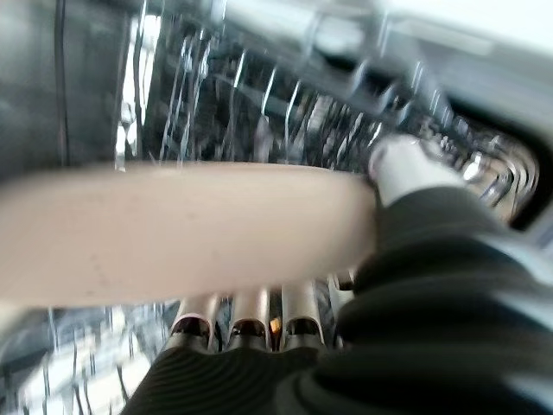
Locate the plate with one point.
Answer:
(181, 230)

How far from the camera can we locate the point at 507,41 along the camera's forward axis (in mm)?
141
